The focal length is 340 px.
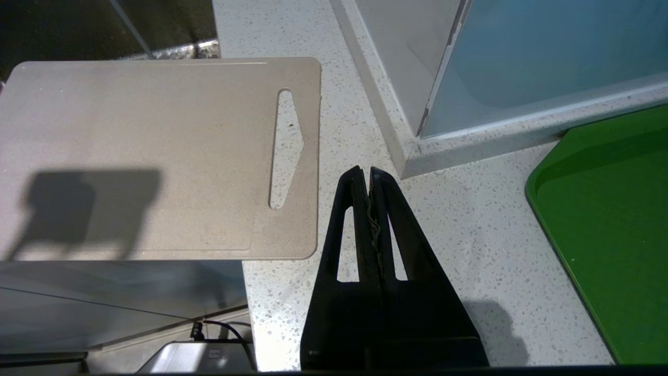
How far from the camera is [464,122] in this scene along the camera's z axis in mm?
313

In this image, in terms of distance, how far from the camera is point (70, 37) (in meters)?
0.631

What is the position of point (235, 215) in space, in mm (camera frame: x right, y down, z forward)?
(-101, 25, 333)

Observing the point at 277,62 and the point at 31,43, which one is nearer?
the point at 277,62

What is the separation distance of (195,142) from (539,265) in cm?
37.1

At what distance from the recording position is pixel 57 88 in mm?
391

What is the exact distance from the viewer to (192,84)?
402mm

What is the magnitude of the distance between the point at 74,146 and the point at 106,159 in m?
0.042

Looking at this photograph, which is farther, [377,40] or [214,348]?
[214,348]

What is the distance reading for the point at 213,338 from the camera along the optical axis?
1016 mm

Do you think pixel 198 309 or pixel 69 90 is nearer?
pixel 69 90

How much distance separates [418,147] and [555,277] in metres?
0.174

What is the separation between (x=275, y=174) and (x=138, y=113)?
181mm

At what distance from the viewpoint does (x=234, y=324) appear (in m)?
1.062

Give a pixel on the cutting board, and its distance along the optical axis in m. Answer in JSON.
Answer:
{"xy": [157, 156], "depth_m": 0.359}

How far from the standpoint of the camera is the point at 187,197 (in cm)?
33.9

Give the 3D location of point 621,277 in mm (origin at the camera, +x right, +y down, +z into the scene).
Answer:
(257, 79, 300)

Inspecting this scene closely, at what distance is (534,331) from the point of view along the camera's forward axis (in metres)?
0.288
